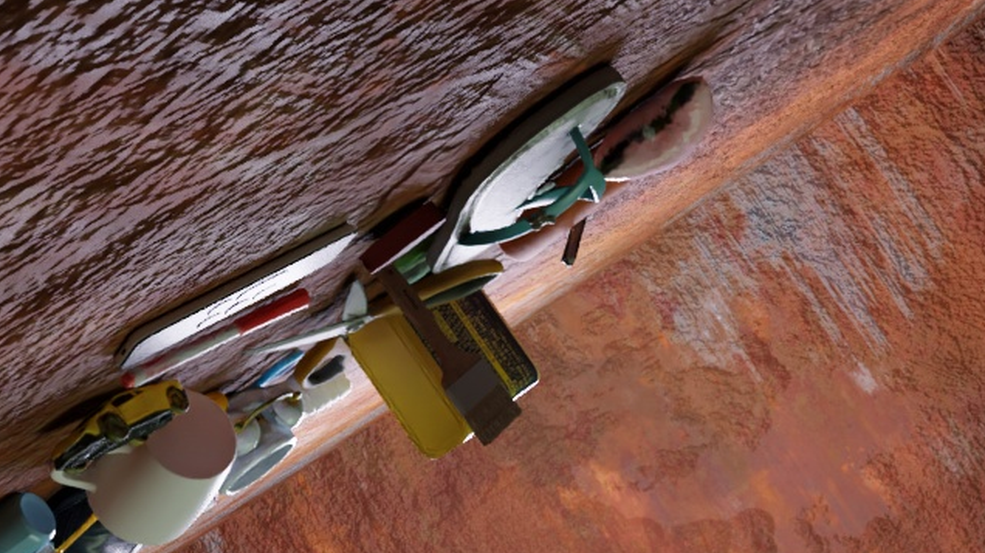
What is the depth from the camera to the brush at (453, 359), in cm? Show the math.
Edge pixels: (385, 266), (503, 433)
Real size across the view ≈ 13.2 cm
Size in the image = √((503 - 385)² + (433 - 266)²) = 204 px
Focal length ≈ 1420 px
Distance from the camera = focal length × real size / size in the image = 1420 × 13.2 / 204 = 91.9 cm
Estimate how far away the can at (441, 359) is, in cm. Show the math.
Edge pixels: (378, 273), (440, 456)
Real size across the view ≈ 16.2 cm
Size in the image = √((440 - 378)² + (456 - 273)²) = 193 px
Distance from the camera = focal length × real size / size in the image = 1420 × 16.2 / 193 = 119.2 cm
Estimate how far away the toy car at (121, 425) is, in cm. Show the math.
Edge pixels: (52, 461), (188, 394)
Real size across the view ≈ 9.0 cm
Size in the image = √((188 - 52)² + (461 - 394)²) = 152 px
Distance from the camera = focal length × real size / size in the image = 1420 × 9.0 / 152 = 84.1 cm
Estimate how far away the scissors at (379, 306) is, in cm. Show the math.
Edge pixels: (249, 382), (502, 265)
Real size across the view ≈ 20.9 cm
Size in the image = √((502 - 249)² + (382 - 265)²) = 279 px
Distance from the camera = focal length × real size / size in the image = 1420 × 20.9 / 279 = 106.4 cm
